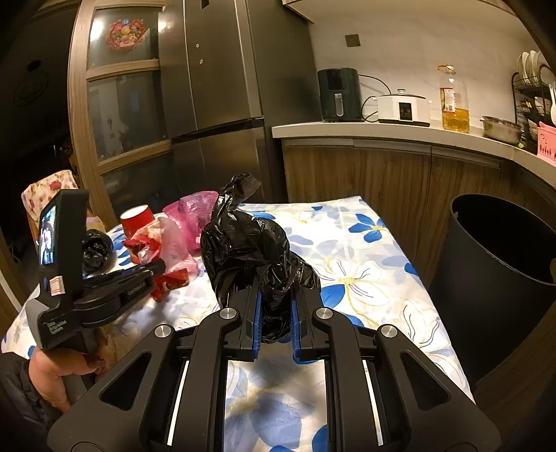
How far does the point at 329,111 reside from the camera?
929 millimetres

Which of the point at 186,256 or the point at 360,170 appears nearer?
the point at 186,256

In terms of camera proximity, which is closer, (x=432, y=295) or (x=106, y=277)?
(x=106, y=277)

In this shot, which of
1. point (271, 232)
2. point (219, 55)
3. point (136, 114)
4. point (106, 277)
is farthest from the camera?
point (136, 114)

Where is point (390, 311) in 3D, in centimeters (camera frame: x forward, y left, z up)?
(17.7, -11.7, -9.1)

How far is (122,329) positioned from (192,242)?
0.517 ft

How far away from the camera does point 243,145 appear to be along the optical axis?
81.8 centimetres

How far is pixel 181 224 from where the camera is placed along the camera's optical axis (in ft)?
0.920

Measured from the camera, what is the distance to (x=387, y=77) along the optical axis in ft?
2.834

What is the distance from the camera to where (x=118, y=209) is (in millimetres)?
992

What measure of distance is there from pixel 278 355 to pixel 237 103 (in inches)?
32.95

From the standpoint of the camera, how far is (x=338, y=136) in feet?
2.331

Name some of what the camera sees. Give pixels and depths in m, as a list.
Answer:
- crumpled black plastic bag (250, 247): 0.117 m
- wooden counter (382, 167): 0.666 m

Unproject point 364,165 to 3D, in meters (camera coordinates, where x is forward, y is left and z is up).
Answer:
(0.705, -0.324, 0.203)

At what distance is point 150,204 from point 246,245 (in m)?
1.326

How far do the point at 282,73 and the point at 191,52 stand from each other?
18.51 inches

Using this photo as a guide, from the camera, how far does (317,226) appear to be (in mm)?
367

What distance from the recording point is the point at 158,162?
116.0 centimetres
